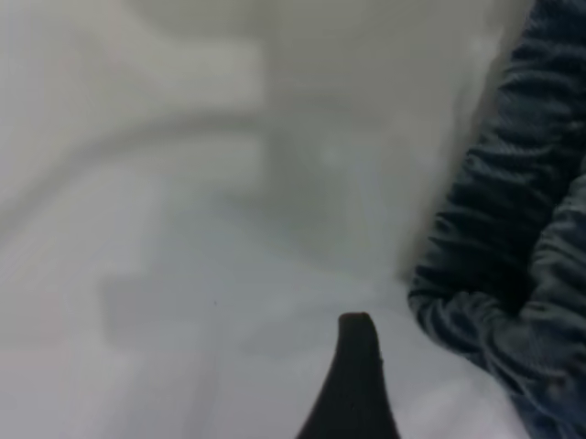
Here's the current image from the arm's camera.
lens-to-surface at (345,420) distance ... 9 cm.
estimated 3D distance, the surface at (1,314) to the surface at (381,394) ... 13 cm.
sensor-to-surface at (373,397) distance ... 9 cm.
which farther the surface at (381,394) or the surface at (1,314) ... The surface at (1,314).
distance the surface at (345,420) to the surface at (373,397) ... 1 cm.
